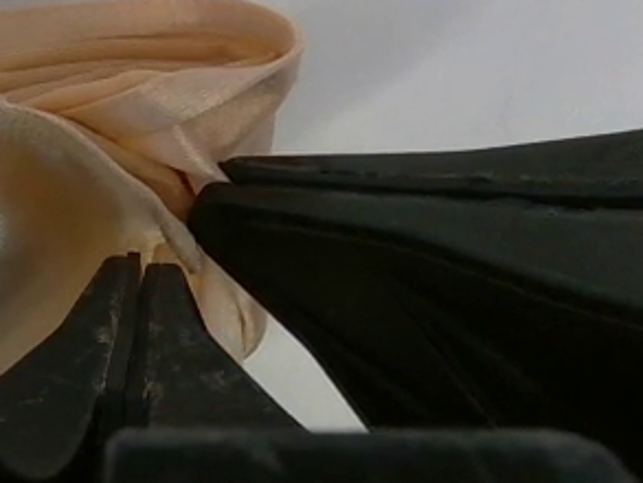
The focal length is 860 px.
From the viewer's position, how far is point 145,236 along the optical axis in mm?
140

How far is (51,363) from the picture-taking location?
93 mm

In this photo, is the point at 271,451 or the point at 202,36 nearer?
the point at 271,451

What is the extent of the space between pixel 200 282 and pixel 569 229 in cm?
6.4

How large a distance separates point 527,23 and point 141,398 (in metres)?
0.198

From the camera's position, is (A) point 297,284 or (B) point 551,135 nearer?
(A) point 297,284

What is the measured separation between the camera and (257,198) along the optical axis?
0.440ft

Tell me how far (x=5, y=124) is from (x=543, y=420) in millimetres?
86

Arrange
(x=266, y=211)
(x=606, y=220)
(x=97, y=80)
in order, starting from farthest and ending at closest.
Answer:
(x=97, y=80)
(x=266, y=211)
(x=606, y=220)

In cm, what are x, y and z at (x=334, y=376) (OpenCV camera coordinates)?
(0.2, 2.1, 14.0)

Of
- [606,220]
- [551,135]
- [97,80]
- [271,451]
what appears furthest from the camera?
[551,135]

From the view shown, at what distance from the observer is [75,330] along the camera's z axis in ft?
0.340

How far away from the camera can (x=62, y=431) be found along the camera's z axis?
7.5cm

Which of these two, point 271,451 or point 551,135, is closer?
point 271,451

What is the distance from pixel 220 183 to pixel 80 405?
0.065m

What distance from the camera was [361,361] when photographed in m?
0.134

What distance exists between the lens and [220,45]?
0.162m

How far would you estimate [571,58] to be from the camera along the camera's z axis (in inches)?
10.68

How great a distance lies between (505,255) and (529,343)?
0.43 inches

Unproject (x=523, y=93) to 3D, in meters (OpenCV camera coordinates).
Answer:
(0.058, -0.044, 0.261)

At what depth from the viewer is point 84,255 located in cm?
14.2

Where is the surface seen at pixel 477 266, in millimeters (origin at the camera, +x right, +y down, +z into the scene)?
(19, 3, 111)

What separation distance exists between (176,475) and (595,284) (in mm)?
77
